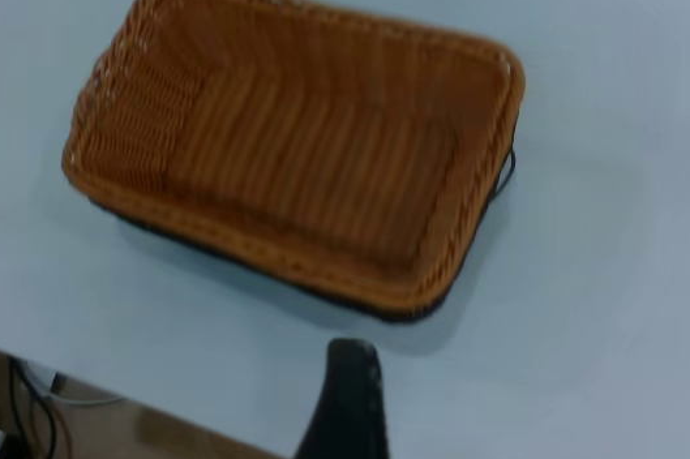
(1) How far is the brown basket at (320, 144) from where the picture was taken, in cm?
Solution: 64.8 cm
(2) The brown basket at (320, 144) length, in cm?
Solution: 30.7 cm
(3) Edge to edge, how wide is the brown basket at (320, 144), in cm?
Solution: 19.7 cm
